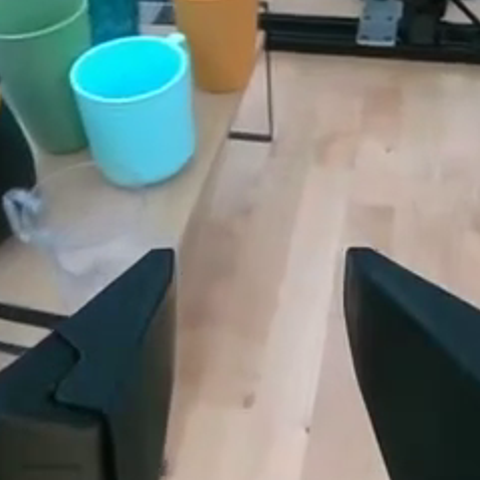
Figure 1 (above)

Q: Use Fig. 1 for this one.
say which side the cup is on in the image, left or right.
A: Left.
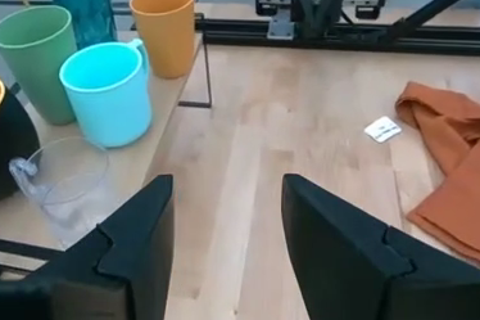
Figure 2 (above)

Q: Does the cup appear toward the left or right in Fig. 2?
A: Left.
